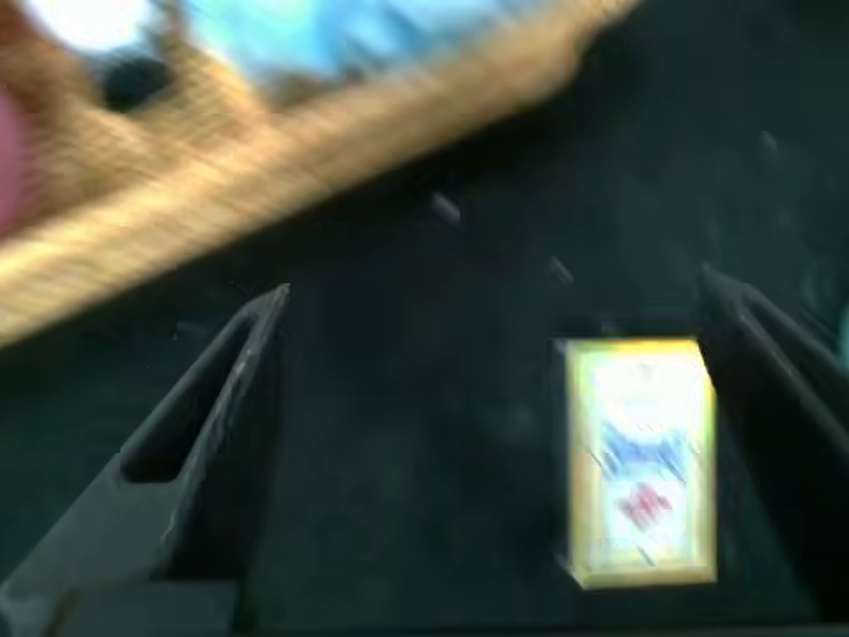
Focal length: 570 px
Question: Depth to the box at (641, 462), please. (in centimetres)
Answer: 23.8 cm

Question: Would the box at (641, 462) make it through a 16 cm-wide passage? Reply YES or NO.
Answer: YES

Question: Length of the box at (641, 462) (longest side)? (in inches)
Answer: 4.1 in

